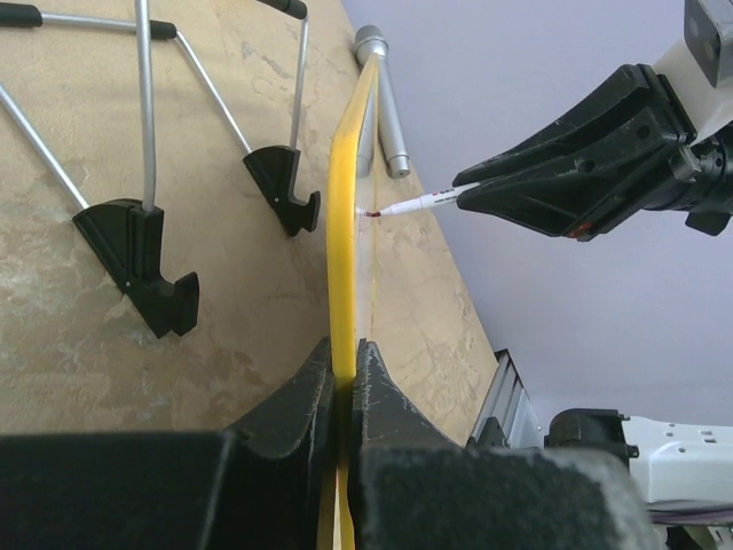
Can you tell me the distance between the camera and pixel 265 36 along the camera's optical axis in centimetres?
43.8

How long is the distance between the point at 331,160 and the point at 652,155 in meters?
0.23

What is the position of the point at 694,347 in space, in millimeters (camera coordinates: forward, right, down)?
(634, 460, 99)

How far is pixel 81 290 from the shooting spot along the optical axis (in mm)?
205

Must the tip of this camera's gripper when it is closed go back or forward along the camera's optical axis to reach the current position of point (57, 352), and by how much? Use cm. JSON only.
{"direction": "forward", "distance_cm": 3.9}

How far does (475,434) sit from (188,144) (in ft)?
1.42

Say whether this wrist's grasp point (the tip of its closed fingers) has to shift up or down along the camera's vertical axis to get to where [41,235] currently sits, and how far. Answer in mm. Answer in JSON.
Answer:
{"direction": "up", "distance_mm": 44}

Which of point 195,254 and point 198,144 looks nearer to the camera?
point 195,254

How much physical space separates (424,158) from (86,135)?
556 mm

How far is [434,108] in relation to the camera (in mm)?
701

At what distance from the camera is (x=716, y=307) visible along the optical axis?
24.13 inches

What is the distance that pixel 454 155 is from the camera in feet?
2.31

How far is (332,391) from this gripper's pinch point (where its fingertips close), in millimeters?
40

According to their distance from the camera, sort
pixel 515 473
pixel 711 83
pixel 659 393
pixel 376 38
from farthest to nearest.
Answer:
pixel 659 393, pixel 376 38, pixel 711 83, pixel 515 473

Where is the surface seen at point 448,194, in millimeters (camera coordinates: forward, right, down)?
(301, 50, -57)

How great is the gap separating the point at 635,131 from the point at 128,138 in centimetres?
29.0

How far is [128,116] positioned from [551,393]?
700 millimetres

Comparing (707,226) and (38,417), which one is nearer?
(38,417)

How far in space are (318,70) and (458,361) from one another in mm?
392

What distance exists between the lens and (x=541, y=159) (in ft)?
0.95

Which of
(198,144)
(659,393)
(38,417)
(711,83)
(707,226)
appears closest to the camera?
(38,417)

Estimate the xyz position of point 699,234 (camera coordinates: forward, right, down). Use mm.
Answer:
(601, 443, -60)

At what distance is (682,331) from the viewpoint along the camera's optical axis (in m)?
0.64

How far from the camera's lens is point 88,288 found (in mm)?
207

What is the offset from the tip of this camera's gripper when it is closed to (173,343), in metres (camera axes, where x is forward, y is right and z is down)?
(0.087, -0.098, 0.010)

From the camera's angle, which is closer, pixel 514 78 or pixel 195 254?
pixel 195 254

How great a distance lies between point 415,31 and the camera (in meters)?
0.69
